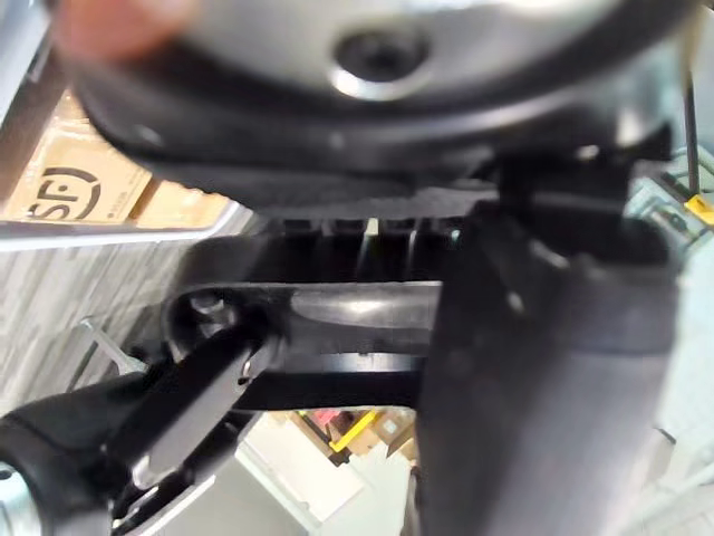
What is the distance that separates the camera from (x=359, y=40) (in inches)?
1.54

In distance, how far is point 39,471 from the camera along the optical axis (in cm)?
10.6

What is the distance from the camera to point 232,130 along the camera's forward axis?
0.048 meters

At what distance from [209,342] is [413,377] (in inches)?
3.79

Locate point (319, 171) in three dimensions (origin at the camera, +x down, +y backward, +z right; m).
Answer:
(-0.018, -0.053, -0.008)

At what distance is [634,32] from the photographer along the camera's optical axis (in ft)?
0.126

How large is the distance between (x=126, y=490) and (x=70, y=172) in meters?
0.422

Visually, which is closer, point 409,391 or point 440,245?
point 440,245

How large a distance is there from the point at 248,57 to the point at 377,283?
77 millimetres

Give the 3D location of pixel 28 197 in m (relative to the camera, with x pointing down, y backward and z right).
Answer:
(-0.100, -0.364, -0.383)

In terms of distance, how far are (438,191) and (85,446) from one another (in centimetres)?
14.8

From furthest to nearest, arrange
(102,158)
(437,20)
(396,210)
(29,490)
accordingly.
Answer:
1. (102,158)
2. (29,490)
3. (396,210)
4. (437,20)

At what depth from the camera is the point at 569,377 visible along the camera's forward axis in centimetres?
4.5

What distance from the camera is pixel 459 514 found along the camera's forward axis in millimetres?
65

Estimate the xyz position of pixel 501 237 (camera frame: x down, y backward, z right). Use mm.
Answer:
(-8, -51, 20)

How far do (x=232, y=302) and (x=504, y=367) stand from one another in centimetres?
12.0

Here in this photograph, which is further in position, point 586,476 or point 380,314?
point 380,314

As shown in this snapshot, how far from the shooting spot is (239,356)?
0.139 meters

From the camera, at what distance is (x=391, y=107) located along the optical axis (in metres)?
0.045

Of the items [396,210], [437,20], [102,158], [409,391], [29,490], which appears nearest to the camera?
[437,20]

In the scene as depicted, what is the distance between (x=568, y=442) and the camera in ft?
0.155

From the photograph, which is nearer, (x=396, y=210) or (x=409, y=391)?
(x=396, y=210)

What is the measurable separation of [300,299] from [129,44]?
111 mm
